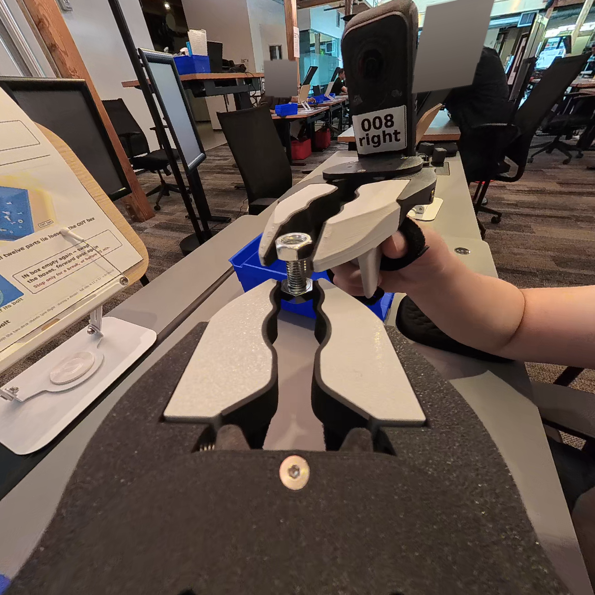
1. Okay, how far behind the silver nut at (293,249) does the paper sign at (48,244) sit, in cm? Round it. Reply in plain English.
Around 21 centimetres, I think.
2. Okay, how far behind the shiny bolt at (295,277) does the surface at (260,124) sit, in cm? Round it. Reply in plain English.
Around 129 centimetres, I think.
3. Okay, how far behind the surface at (251,163) does the surface at (60,7) sit, in cm? Round it. Reply in plain English.
Around 185 centimetres, I think.
4. Okay, how far behind the surface at (362,235) does the surface at (495,215) sit, in cm? Round it. Reply in plain English.
Around 219 centimetres, I think.
5. Okay, how far behind the surface at (326,262) does the surface at (387,130) sit, in cm? Round it. Reply in plain English.
Around 8 centimetres, I think.
6. Say the depth of the white stand at (74,376). In cm, please. Round it. Reply in plain English.
I'd estimate 40 centimetres.
7. Please give distance of the shiny bolt at (295,277) from the surface at (362,235). In cm, please. Round it. Reply in plain English.
Best guess: 4 centimetres.
8. distance from the silver nut at (293,249) to the surface at (495,215), in cm? Round it. Reply in plain English.
I get 295 centimetres.
